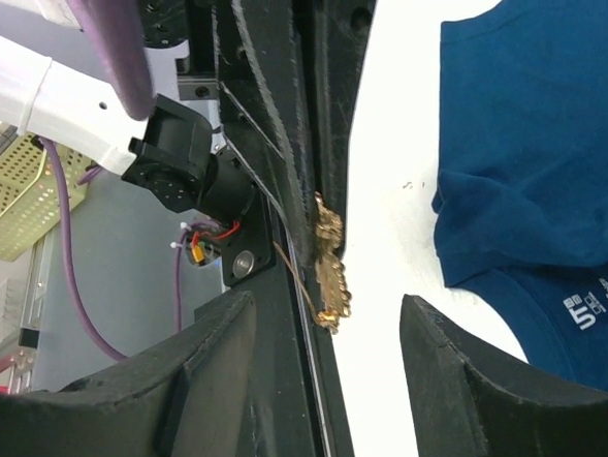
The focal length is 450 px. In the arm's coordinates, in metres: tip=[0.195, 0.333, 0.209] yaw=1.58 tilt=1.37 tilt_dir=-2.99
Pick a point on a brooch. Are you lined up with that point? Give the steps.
Brooch: pixel (327, 264)
Going straight down, the gripper lands at: (326, 302)
Error right in the image ≈ 0.005 m
Error up in the image ≈ 0.010 m
Image right, in the arm's axes = (cos(yaw), sin(yaw)) = (cos(1.58), sin(1.58)) = (-0.009, 1.000)
Image up, in the arm's axes = (-sin(yaw), cos(yaw)) = (-1.000, -0.009)
Move = error right × image right + error up × image up = 0.005 × (-0.009, 1.000) + 0.010 × (-1.000, -0.009) = (-0.010, 0.005) m
Goal = tip + move = (0.195, 0.333) + (-0.010, 0.005) = (0.185, 0.338) m
Distance to move = √((-0.010)² + 0.005²) = 0.011 m
Lined up (within 0.02 m)? 0.011 < 0.02, so yes
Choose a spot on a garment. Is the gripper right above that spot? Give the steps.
Garment: pixel (572, 155)
Going straight down, the gripper lands at: (326, 302)
Error right in the image ≈ 0.078 m
Error up in the image ≈ 0.147 m
Image right, in the arm's axes = (cos(yaw), sin(yaw)) = (cos(1.58), sin(1.58)) = (-0.009, 1.000)
Image up, in the arm's axes = (-sin(yaw), cos(yaw)) = (-1.000, -0.009)
Move = error right × image right + error up × image up = 0.078 × (-0.009, 1.000) + 0.147 × (-1.000, -0.009) = (-0.148, 0.077) m
Goal = tip + move = (0.195, 0.333) + (-0.148, 0.077) = (0.047, 0.410) m
Distance to move = √((-0.148)² + 0.077²) = 0.167 m
Lined up (within 0.02 m)? 0.167 ≥ 0.02, so no
